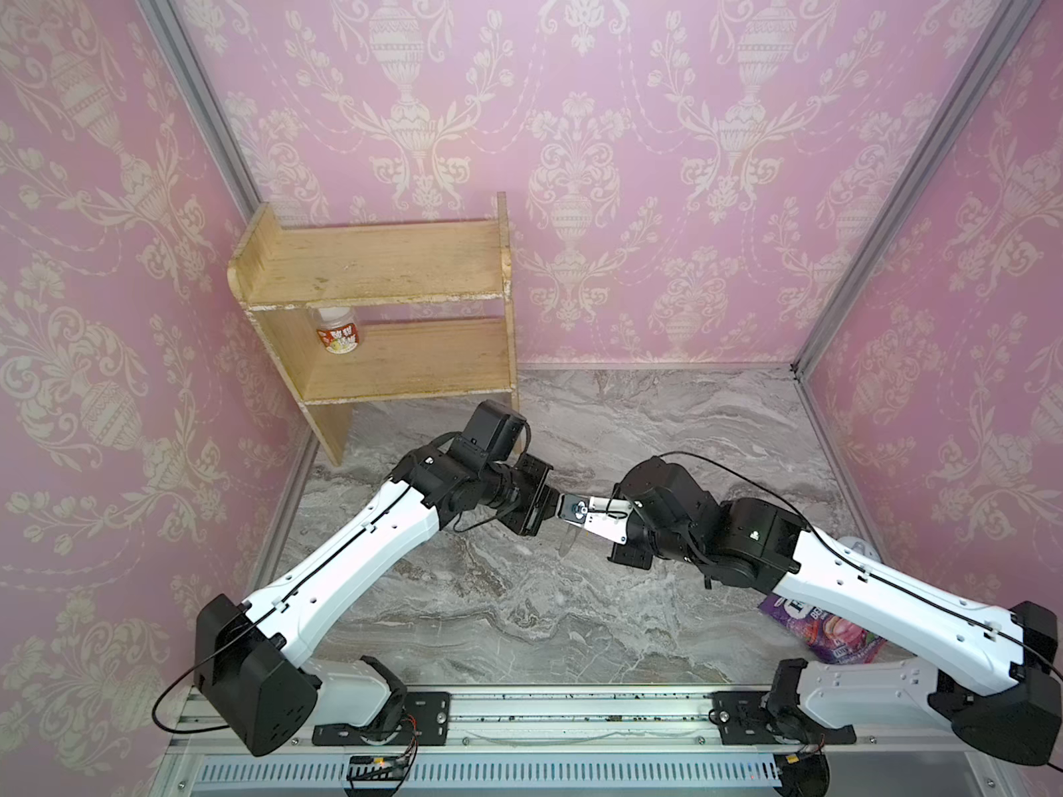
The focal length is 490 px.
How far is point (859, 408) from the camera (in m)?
1.066
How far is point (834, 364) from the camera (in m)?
1.154
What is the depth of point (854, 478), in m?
1.075
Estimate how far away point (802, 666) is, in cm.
65.8
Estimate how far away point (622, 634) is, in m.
0.829
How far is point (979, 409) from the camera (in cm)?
77.8
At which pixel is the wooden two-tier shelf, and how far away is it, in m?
(392, 311), 1.157 m
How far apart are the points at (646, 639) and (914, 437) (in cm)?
62.3
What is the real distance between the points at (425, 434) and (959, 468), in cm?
99.3
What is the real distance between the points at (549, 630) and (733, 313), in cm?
80.9
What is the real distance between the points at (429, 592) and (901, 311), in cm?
103.0
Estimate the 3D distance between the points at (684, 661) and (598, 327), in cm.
72.5
